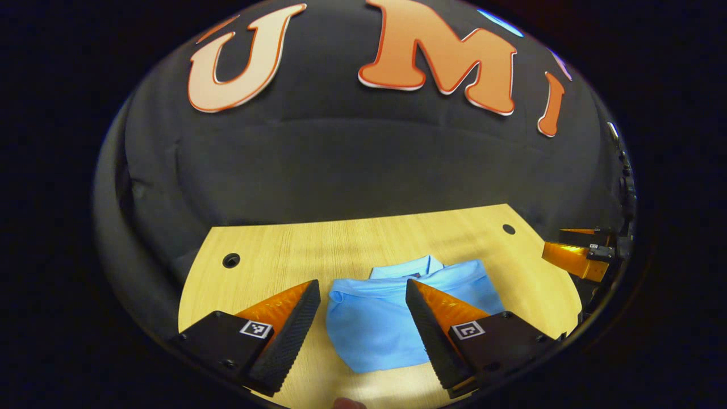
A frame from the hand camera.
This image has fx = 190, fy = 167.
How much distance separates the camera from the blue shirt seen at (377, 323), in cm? 25 centimeters or so.
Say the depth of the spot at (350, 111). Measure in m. About 0.28 meters from the camera.
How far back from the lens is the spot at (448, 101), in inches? Its depth is about 10 inches.
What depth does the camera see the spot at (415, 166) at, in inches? 15 inches, roughly.
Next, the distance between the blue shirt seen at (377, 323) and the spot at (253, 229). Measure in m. Roughly 0.43 meters in a straight line.
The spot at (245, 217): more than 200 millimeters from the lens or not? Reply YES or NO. YES
